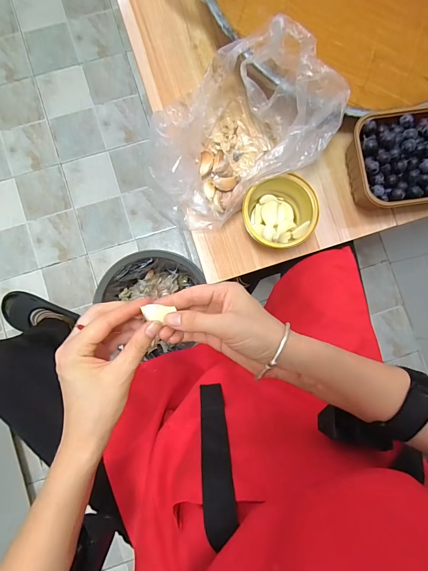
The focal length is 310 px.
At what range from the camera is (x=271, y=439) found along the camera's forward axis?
35.0 cm

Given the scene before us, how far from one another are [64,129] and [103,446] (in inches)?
41.61

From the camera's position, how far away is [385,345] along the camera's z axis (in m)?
0.991

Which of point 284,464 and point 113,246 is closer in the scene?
point 284,464

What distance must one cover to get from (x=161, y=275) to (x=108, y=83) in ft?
2.274

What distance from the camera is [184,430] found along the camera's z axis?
415mm

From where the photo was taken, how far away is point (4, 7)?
103.3 cm

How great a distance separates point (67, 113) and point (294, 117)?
2.948 ft

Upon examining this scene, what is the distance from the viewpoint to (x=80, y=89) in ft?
3.317

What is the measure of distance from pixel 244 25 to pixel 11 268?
0.912 m

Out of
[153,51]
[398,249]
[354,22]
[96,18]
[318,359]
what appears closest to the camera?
[318,359]

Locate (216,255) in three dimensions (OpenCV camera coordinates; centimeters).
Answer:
(0.4, -4.4, 45.4)

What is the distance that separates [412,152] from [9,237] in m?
1.059

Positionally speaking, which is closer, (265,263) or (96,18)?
(265,263)

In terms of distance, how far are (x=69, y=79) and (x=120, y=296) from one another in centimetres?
76.5

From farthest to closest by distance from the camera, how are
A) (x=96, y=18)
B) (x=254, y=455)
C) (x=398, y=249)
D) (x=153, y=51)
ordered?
(x=96, y=18) → (x=398, y=249) → (x=153, y=51) → (x=254, y=455)

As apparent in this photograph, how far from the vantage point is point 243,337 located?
25.4 centimetres

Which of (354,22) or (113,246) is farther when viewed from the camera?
(113,246)

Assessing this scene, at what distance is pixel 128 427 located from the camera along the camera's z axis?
460mm

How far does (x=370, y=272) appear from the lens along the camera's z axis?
1007 mm

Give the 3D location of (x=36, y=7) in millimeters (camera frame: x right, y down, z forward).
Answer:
(-581, -909, 1030)

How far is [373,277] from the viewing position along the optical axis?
3.311ft

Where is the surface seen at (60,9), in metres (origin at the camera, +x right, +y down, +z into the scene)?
(-0.503, -0.907, 1.032)
